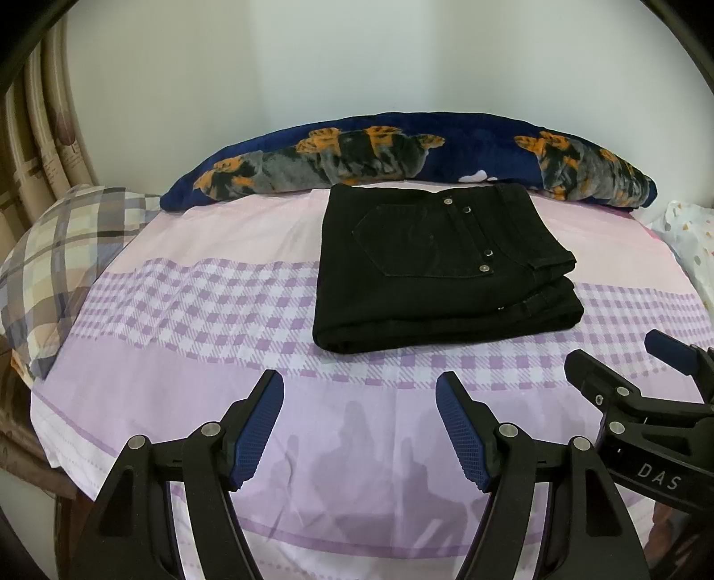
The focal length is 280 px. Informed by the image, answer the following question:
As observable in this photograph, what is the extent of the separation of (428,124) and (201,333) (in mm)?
445

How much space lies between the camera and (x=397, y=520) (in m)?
0.129

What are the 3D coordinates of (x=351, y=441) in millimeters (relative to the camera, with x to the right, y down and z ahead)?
(-4, 96, 172)

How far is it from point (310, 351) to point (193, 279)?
18.6 centimetres

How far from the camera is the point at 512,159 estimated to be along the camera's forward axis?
0.363 m

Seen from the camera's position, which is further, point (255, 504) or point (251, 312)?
point (251, 312)

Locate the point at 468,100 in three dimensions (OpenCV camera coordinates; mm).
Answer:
(224, -405, 411)

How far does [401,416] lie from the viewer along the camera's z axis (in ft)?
0.595

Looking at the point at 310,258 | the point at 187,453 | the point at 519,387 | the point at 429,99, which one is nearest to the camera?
the point at 187,453

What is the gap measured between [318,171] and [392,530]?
0.461m

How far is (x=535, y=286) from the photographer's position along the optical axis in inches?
8.10

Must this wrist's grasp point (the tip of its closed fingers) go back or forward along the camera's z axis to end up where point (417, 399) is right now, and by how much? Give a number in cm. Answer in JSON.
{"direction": "forward", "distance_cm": 5.8}

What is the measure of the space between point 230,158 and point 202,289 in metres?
0.285

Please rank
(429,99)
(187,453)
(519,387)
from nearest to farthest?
1. (187,453)
2. (519,387)
3. (429,99)

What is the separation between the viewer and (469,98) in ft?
1.336

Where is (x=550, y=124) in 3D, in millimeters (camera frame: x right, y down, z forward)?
(425, -390, 398)

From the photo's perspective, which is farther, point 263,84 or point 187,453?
point 263,84

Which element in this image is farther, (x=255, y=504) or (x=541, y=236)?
(x=541, y=236)

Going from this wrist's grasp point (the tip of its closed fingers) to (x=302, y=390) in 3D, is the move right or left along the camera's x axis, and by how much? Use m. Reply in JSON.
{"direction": "left", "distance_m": 0.042}

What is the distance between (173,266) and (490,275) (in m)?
0.385

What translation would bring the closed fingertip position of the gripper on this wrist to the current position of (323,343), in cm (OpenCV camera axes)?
(-2.6, -0.3, 7.4)

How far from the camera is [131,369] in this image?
20.8cm

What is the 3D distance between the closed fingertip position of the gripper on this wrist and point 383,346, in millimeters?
91

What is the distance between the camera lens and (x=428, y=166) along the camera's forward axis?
15.59 inches

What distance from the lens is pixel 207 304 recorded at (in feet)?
0.872

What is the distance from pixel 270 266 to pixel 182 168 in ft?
1.779

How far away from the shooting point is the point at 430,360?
0.695ft
